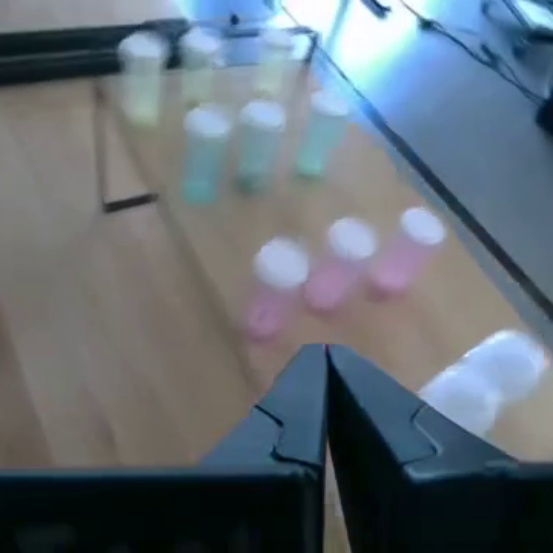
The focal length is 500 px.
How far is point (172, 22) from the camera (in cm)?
68.8
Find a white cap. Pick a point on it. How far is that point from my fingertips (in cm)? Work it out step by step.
Where the fingertips would meet: at (332, 362), depth ~ 10.9 cm
White cap: at (278, 261), depth ~ 24.7 cm
Forward = object depth - fingertip depth = 24.7 - 10.9 = 13.8 cm
Right of the fingertips ~ -1.3 cm
Down from the fingertips ~ -2.6 cm
Total distance = sqrt(forward**2 + right**2 + down**2) = sqrt(13.8**2 + (-1.3)**2 + (-2.6)**2) = 14.1 cm
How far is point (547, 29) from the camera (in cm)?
282.5
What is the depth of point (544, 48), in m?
2.98
